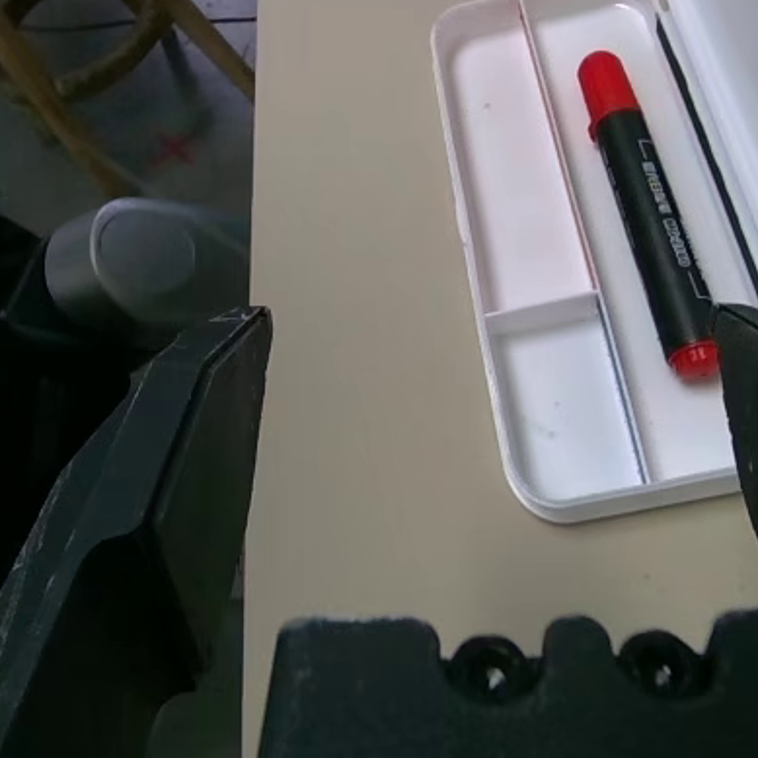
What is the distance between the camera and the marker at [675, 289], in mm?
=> 227 millimetres.
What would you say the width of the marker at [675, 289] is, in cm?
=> 1.7 centimetres.
